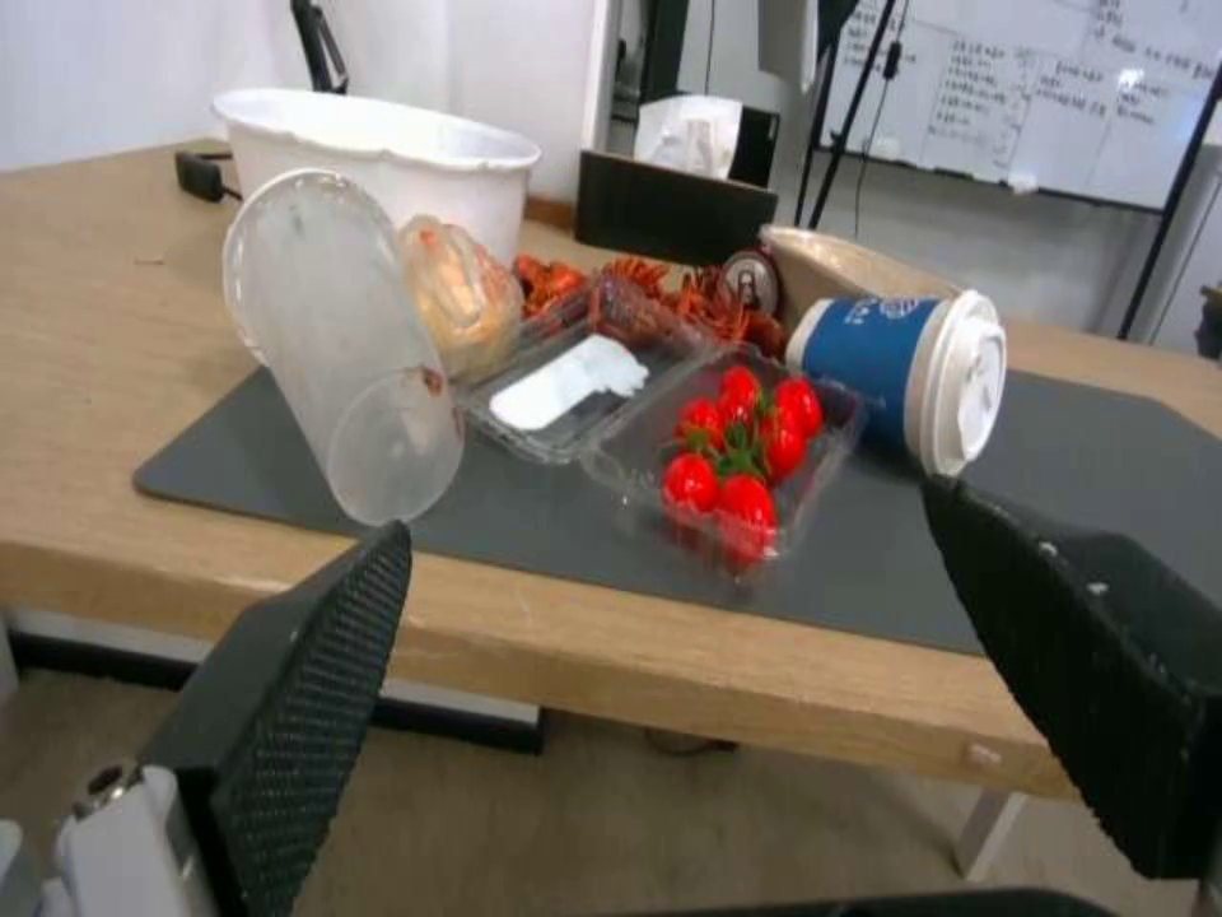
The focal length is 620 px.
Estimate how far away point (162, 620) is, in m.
0.222
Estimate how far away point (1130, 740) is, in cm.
7.0
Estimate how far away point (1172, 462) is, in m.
0.470
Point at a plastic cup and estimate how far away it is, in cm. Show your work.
Position in the image: (316, 294)
Edge pixels: (273, 373), (420, 320)
Span in pixels = √((420 − 273)² + (373 − 320)²) = 156 px
Actual span ≈ 6.4 cm
Depth = focal length × actual span ÷ span in pixels = 620 × 6.4 ÷ 156 = 25.4 cm
